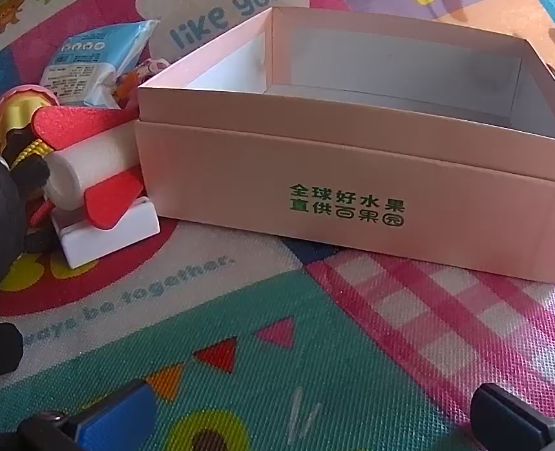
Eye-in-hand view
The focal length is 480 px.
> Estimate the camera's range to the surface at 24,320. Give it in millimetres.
Close to 182 millimetres.
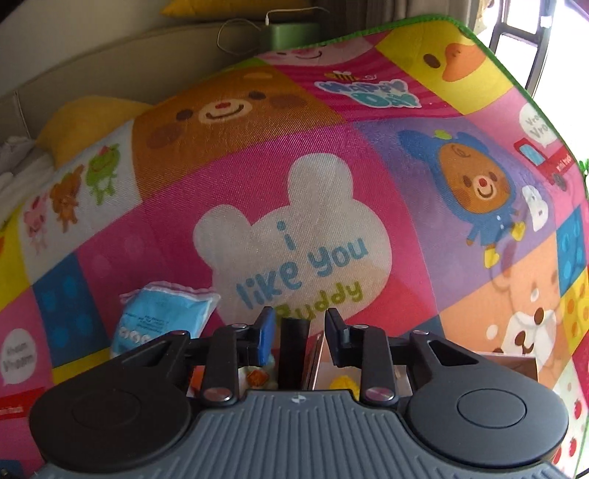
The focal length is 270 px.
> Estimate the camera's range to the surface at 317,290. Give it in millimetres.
Close to 219 millimetres.
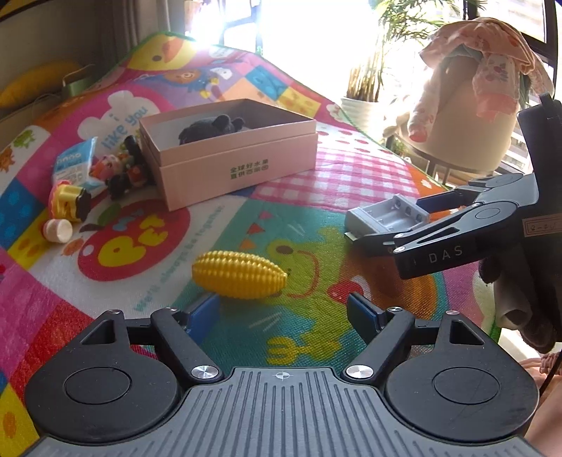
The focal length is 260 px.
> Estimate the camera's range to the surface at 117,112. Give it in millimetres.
Close to 366 millimetres.
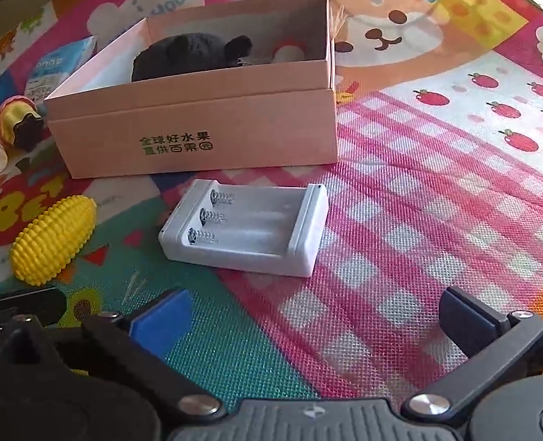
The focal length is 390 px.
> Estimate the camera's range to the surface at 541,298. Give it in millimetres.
Close to 144 millimetres.
